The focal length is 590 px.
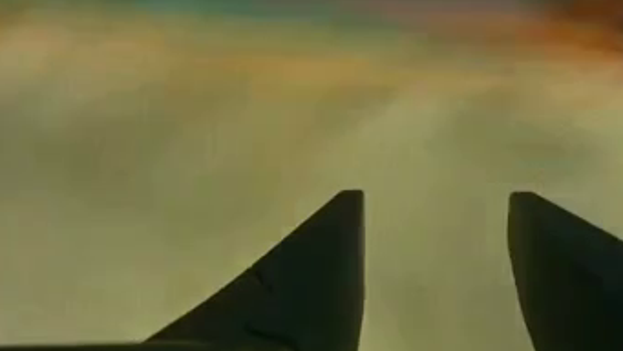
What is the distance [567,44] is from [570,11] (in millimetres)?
11

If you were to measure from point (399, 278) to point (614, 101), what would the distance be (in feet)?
0.316

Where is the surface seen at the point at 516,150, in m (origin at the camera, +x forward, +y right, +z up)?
(0.189, 0.068, 0.008)

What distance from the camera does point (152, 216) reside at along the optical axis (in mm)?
177

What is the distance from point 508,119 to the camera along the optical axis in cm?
18.8

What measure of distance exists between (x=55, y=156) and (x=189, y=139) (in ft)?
0.114

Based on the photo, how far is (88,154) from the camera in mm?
173

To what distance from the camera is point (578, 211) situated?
0.638 feet

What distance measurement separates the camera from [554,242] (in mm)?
83

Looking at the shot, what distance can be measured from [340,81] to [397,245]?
0.054m

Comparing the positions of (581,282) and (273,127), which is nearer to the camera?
(581,282)

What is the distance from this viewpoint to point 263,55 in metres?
0.176

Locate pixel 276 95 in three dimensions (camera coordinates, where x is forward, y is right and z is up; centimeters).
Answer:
(17.7, -1.0, 2.4)

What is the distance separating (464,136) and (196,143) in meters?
0.082

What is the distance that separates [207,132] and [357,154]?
0.045 m

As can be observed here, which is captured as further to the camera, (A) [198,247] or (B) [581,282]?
(A) [198,247]

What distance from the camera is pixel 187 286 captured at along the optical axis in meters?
0.180

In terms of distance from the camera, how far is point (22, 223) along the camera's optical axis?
0.173 metres

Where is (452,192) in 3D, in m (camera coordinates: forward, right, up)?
(0.188, 0.045, -0.006)

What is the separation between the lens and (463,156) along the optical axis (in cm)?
18.7
